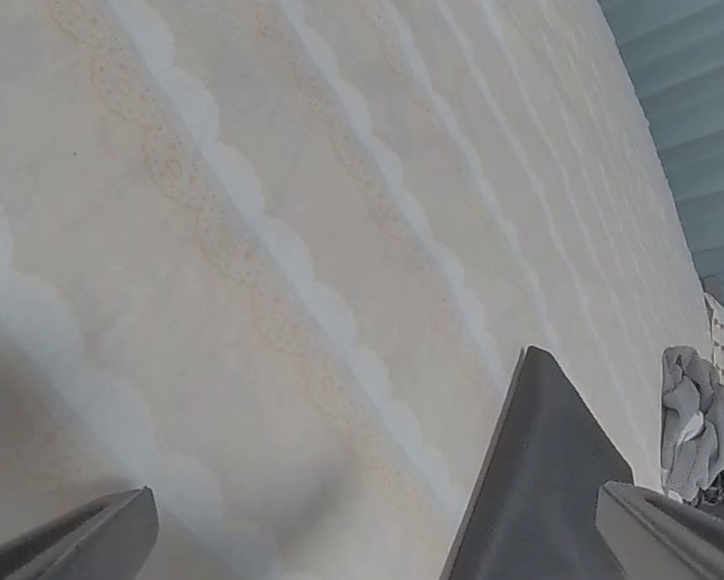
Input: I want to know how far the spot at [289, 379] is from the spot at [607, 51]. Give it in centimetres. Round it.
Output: I'd say 102 cm.
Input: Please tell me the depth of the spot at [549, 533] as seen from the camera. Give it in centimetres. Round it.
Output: That's 25 cm.
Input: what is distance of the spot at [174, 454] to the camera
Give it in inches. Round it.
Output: Close to 5 in.
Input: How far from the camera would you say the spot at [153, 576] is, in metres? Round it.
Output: About 0.11 m from the camera.
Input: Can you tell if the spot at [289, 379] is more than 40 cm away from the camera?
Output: no
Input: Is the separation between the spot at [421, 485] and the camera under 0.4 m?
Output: yes
